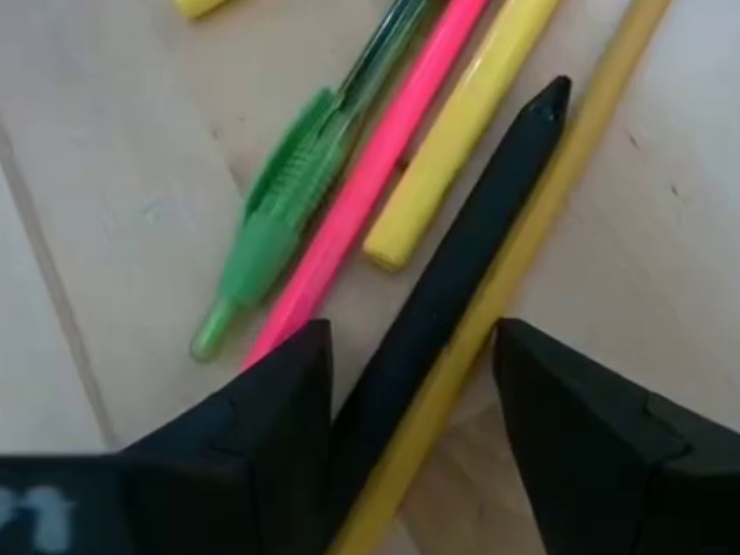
To set a block down between the black marker at (478, 237) and the green pen at (312, 167) in the image, which side of the black marker at (478, 237) should it go on, left or right?
Left.
If the yellow marker at (478, 114) and the green pen at (312, 167) traded places in a tray, with the yellow marker at (478, 114) moving to where the green pen at (312, 167) is, which way in the image would the yellow marker at (478, 114) move, left or right?
Left.
